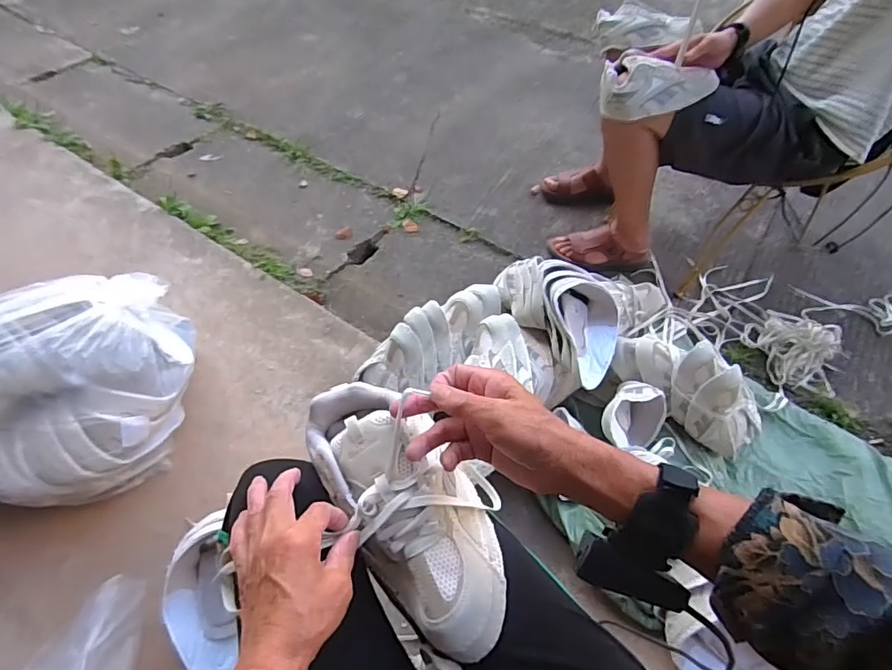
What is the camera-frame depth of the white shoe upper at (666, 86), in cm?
83.3
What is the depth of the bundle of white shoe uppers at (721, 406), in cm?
77.7
